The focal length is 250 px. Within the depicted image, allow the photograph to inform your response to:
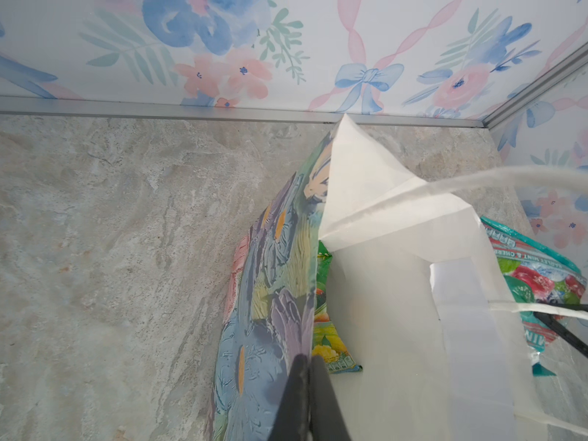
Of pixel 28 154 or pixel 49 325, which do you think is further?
pixel 28 154

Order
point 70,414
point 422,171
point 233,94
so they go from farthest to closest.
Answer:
point 422,171
point 233,94
point 70,414

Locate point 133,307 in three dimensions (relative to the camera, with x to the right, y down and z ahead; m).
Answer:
(-0.194, 0.099, 0.314)

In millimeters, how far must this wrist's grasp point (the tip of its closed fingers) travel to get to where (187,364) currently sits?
280

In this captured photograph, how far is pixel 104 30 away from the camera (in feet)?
1.039

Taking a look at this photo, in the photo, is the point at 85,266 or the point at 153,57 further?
the point at 153,57

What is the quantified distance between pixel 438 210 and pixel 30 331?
425mm

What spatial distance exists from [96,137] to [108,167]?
0.149 ft

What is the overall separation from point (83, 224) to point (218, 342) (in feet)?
0.712

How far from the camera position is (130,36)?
0.329 meters

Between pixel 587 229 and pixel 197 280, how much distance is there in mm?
887

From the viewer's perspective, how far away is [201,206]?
37.6 cm

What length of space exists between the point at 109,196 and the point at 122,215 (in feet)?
0.097

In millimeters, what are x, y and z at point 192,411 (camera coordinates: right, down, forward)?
(-119, 211, 297)

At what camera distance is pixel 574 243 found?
1.911 feet

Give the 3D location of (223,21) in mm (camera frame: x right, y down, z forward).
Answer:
(-90, -242, 335)

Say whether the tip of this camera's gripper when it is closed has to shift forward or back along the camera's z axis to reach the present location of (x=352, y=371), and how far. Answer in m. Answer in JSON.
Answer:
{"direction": "forward", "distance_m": 0.187}

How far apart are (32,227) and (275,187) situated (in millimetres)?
301

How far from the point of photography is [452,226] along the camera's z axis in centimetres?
20.5

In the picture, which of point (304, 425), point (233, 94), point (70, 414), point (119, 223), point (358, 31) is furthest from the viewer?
point (233, 94)

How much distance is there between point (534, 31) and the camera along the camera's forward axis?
45.9cm

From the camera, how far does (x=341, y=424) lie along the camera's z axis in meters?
0.061

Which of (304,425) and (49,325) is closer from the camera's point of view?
(304,425)

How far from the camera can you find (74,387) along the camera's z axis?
277mm

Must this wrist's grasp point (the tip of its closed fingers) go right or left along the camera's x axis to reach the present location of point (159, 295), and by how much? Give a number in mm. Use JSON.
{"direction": "left", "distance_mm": 175}

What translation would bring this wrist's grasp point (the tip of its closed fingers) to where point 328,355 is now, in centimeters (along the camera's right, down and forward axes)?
(3.3, 8.6, 17.3)

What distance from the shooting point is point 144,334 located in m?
0.308
